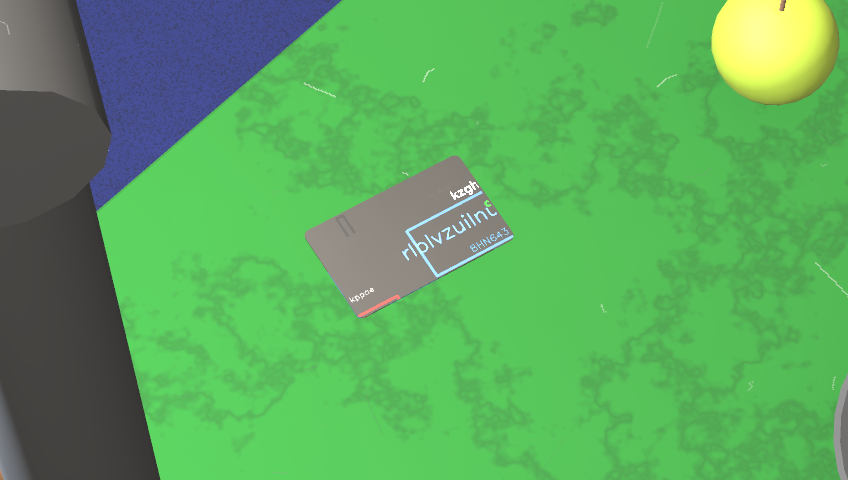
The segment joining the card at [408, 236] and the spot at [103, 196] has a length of 0.84 metres.
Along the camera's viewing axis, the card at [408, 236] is 1.34 metres out.
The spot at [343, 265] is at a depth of 1.34 metres.
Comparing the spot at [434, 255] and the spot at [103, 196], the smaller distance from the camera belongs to the spot at [434, 255].
